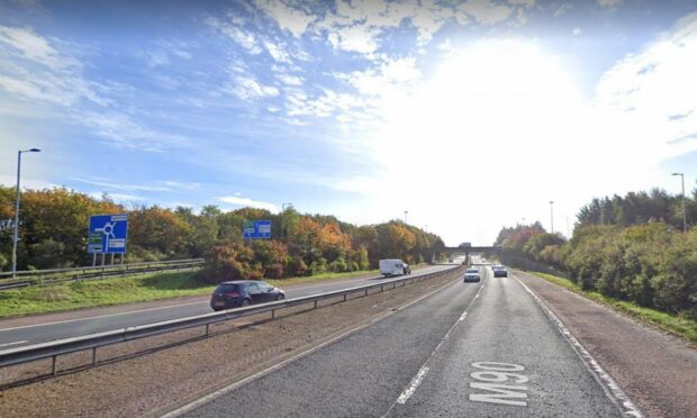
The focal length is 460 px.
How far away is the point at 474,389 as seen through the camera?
776 centimetres

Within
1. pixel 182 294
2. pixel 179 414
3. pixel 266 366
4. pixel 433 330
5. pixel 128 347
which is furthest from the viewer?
pixel 182 294

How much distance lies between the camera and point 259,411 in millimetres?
6504

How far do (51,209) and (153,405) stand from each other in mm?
53894

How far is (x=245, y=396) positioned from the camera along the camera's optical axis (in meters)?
7.25

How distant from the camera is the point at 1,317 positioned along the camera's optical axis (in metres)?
20.8

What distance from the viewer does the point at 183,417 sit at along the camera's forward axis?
625 centimetres

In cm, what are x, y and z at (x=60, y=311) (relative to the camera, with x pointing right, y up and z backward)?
(-1467, -523, -2327)

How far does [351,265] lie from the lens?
7344 cm

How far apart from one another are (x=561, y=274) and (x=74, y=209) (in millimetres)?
58618

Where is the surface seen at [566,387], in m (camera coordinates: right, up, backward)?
(3.79, -3.11, -7.97)

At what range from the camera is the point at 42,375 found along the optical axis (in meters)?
8.59

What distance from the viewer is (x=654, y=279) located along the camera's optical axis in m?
19.1

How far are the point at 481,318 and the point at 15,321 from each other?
19.7 metres

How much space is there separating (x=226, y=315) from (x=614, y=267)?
22786 millimetres

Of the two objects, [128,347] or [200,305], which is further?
[200,305]

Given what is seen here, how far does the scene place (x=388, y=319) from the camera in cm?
1692

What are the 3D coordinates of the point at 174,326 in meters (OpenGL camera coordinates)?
(-4.35, -2.94, -11.45)

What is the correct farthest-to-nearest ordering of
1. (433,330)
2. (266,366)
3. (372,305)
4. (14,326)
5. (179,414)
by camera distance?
1. (372,305)
2. (14,326)
3. (433,330)
4. (266,366)
5. (179,414)

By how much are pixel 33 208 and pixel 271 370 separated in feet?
175

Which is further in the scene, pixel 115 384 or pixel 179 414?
pixel 115 384

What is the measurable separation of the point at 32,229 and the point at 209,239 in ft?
78.3

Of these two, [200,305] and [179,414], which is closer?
[179,414]
